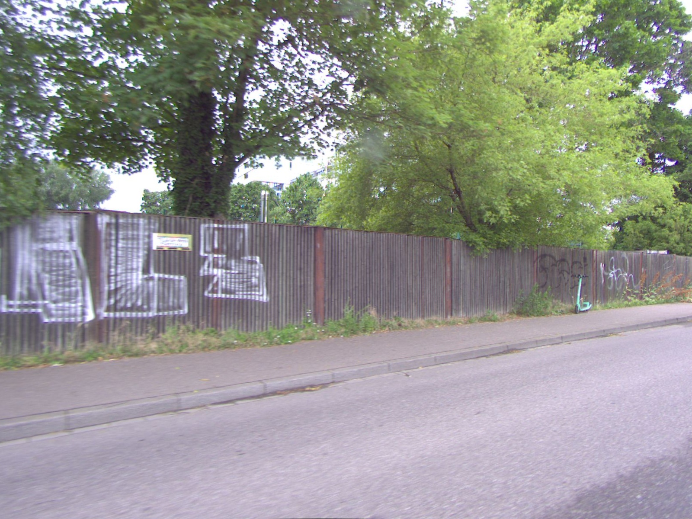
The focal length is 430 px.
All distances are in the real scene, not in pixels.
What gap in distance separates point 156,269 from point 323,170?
7423 millimetres

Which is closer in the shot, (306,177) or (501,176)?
(501,176)

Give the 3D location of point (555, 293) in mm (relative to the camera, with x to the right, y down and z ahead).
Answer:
(6924, 1095, 14417)

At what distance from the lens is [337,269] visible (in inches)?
349

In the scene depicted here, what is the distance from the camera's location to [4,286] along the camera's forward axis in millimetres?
5472

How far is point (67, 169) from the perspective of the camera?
8.78 m

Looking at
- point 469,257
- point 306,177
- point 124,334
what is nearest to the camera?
point 124,334

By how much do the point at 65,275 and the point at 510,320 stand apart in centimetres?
961

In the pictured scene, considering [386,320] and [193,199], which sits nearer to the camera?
[193,199]

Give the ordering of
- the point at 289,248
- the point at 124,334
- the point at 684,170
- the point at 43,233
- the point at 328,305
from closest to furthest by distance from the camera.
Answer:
the point at 43,233 → the point at 124,334 → the point at 289,248 → the point at 328,305 → the point at 684,170

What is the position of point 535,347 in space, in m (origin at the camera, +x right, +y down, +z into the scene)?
(3.53, 1.57, 8.11)

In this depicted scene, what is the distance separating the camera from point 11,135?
528 centimetres

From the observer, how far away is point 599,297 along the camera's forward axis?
16.3 m

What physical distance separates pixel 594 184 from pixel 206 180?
956cm

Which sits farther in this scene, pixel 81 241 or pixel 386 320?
pixel 386 320

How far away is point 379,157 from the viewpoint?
6559 mm

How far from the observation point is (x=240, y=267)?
7461 millimetres

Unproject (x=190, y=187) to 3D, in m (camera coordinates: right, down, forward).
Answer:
(-2.90, -1.29, 7.84)

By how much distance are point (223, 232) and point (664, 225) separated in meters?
37.0

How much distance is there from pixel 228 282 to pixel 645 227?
37.6 m

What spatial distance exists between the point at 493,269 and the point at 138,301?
9421 millimetres

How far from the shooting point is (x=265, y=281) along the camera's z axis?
25.5 feet

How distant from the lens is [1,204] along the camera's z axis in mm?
5292
